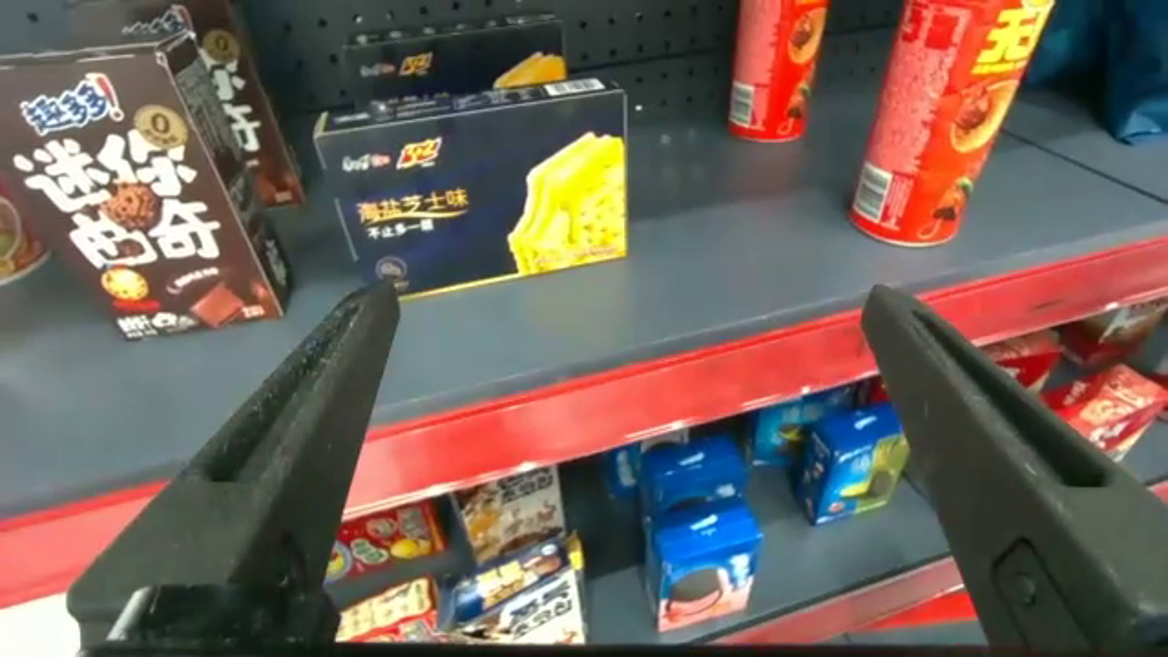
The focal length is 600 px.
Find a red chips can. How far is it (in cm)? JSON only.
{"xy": [769, 62], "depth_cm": 48.2}
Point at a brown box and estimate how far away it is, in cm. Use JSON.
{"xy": [128, 176], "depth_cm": 29.6}
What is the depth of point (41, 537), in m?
0.270
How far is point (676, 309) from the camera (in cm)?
34.3
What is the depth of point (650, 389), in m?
0.317
